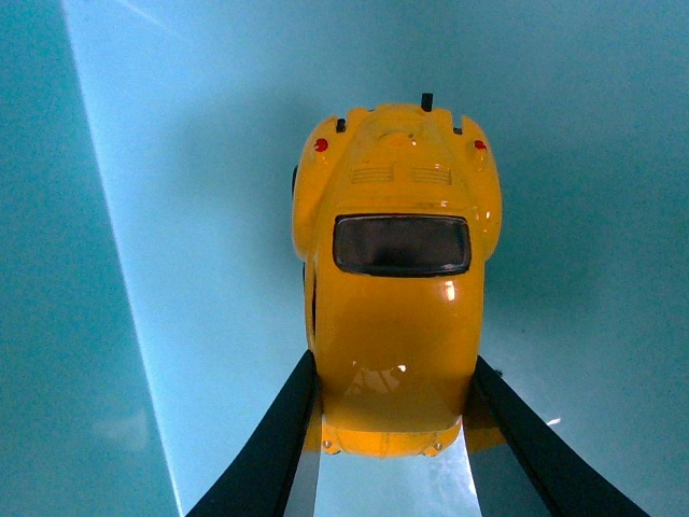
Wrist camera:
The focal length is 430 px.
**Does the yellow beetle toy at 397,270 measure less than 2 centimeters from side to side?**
no

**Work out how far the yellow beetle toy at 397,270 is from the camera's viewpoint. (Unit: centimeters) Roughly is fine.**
8 centimeters

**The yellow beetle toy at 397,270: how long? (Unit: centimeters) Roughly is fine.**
8 centimeters

